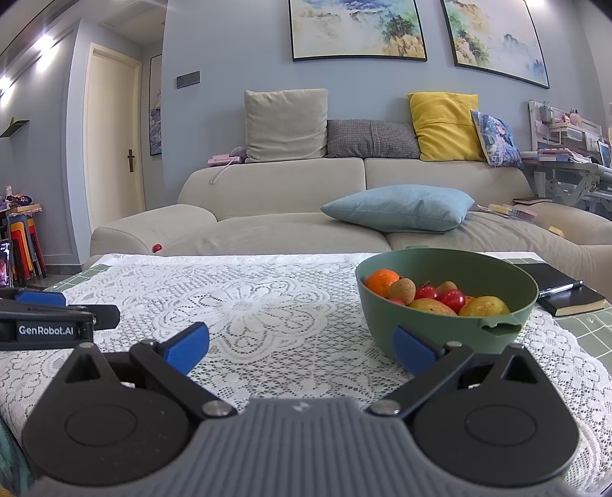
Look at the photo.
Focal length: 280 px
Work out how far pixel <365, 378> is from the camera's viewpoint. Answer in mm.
approximately 246 mm
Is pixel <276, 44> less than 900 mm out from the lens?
no
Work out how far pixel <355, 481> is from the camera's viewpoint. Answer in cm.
approximately 3.6 cm
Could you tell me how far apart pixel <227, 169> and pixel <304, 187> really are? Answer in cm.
approximately 44.4 cm
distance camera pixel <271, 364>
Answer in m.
approximately 0.279 m
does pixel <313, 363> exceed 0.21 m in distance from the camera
yes
